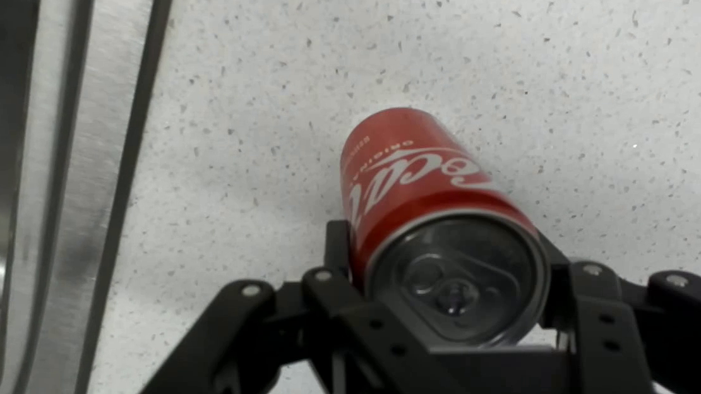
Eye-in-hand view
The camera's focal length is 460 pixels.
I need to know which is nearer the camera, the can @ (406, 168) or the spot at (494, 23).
the can @ (406, 168)

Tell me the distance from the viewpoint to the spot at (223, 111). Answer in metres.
0.209 metres

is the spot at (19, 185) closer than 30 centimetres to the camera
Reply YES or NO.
YES

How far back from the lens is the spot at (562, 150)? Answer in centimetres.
22.8 centimetres

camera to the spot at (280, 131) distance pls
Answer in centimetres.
21.5 centimetres

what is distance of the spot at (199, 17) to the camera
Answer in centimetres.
19.3 centimetres

